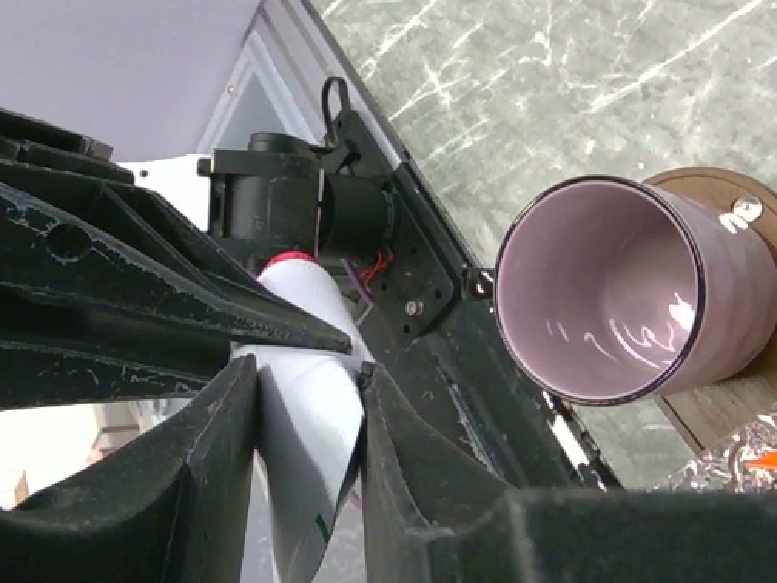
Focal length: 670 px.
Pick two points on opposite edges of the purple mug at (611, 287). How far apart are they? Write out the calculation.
Real size ≈ 11.2 cm
Opposite edges: (495, 310), (772, 257)
Size in the image = √((772 - 495)² + (310 - 257)²) = 282 px
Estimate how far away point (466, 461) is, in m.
0.086
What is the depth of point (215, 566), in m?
0.091
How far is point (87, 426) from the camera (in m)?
2.580
